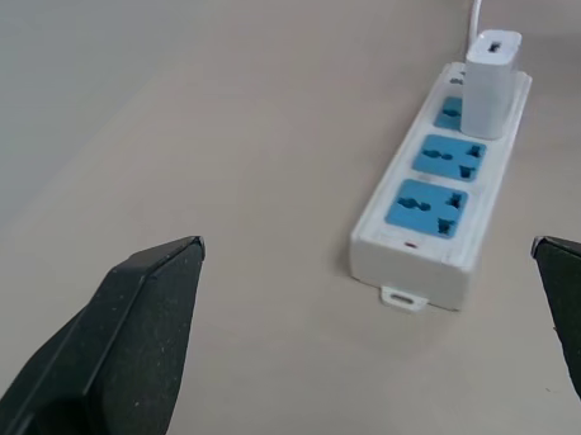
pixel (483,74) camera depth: 0.251 metres
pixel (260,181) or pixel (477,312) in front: pixel (477,312)
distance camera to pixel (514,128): 0.271 metres
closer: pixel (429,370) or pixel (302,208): pixel (429,370)
